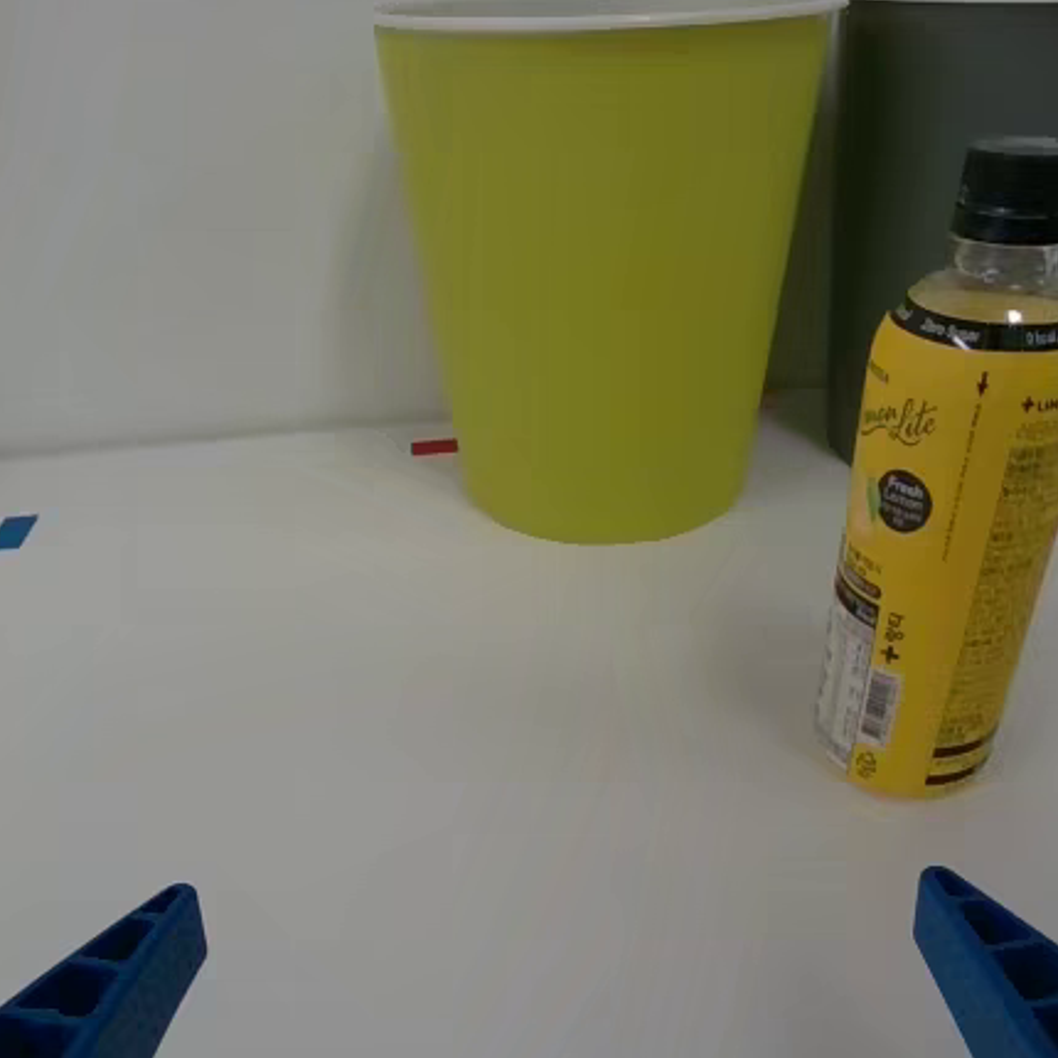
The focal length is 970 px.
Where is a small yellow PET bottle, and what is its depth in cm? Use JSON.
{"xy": [968, 478], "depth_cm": 26.6}
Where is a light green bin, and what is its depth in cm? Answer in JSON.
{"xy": [599, 254], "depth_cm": 39.2}
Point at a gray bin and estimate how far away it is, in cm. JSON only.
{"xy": [941, 97], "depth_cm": 40.6}
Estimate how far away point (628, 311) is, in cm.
40.8
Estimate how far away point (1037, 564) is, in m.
0.288
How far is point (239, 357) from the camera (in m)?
0.577
